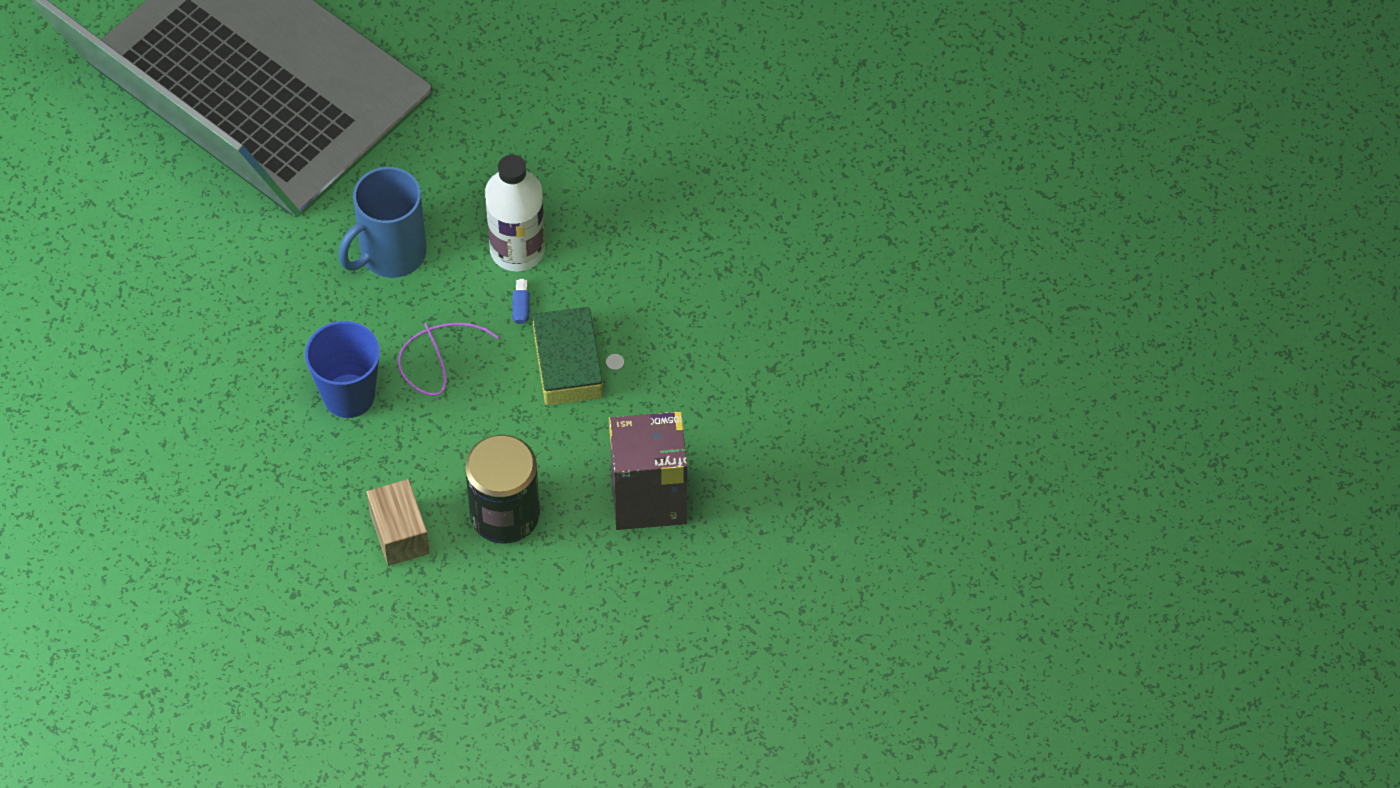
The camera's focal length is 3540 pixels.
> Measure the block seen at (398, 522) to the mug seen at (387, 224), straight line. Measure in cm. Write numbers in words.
Thirty-four centimetres
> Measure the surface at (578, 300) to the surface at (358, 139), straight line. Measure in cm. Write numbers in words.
Thirty-two centimetres
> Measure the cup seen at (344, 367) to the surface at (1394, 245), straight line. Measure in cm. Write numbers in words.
One hundred seventeen centimetres
